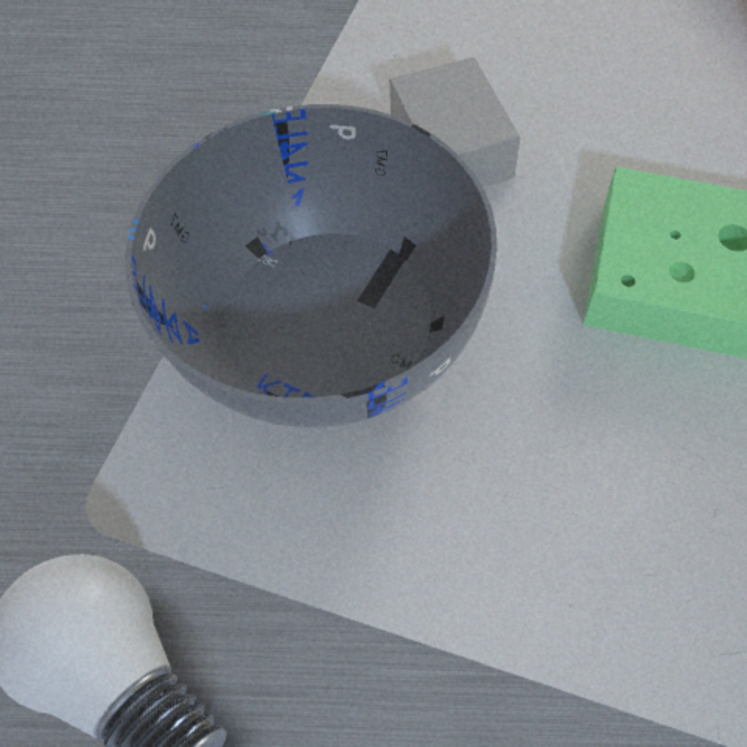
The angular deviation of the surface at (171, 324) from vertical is 23 degrees.
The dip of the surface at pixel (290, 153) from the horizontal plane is 77 degrees.
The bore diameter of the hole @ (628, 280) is 0.2 inches.
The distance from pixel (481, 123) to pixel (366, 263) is 3.0 inches.
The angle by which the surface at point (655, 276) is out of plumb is 90 degrees.
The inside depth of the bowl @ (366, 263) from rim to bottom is 1.9 inches.
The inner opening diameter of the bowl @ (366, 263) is 4.6 inches.
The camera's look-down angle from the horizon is 62 degrees.
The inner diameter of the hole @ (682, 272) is 0.4 inches.
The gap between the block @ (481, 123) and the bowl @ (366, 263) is 0.7 inches.
